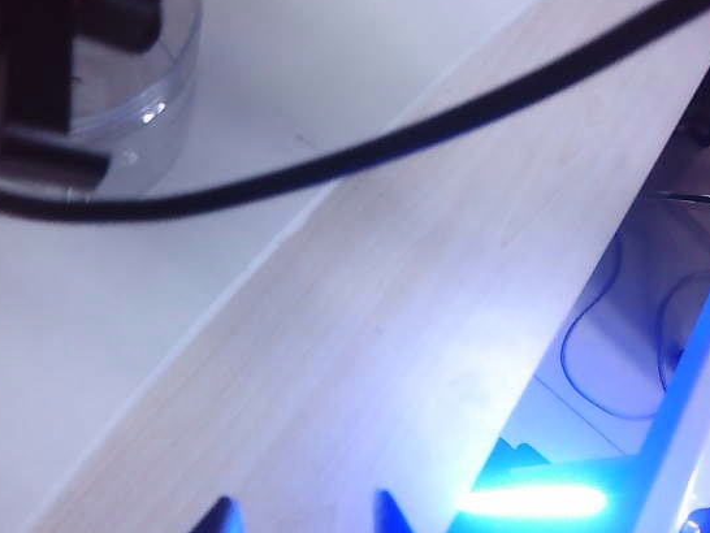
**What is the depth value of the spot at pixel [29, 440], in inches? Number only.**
7.8

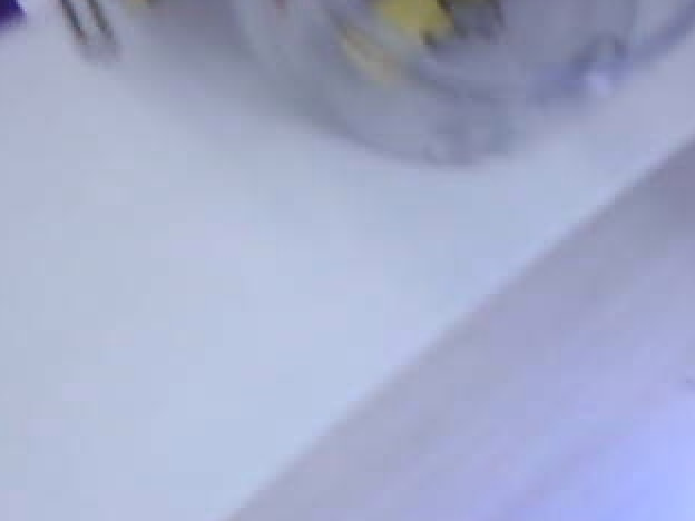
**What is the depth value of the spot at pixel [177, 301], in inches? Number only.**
9.7

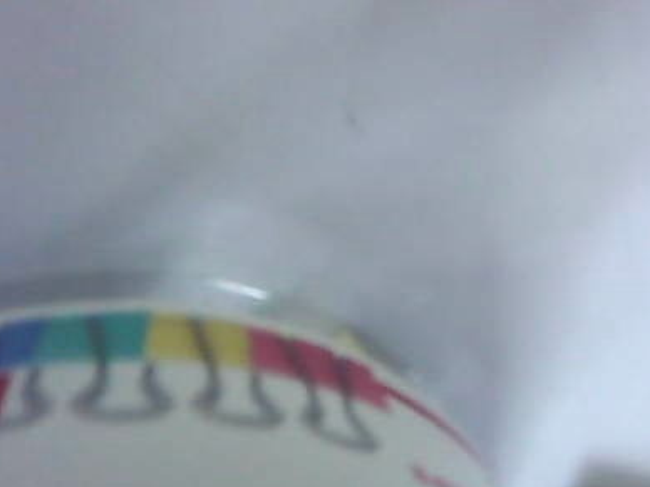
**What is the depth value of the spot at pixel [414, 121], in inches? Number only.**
3.3

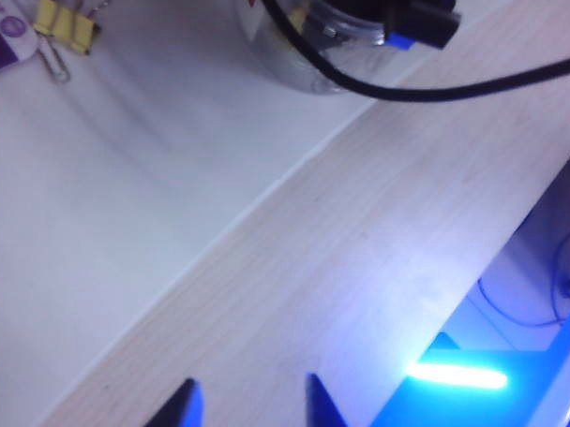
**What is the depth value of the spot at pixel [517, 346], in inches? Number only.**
46.3

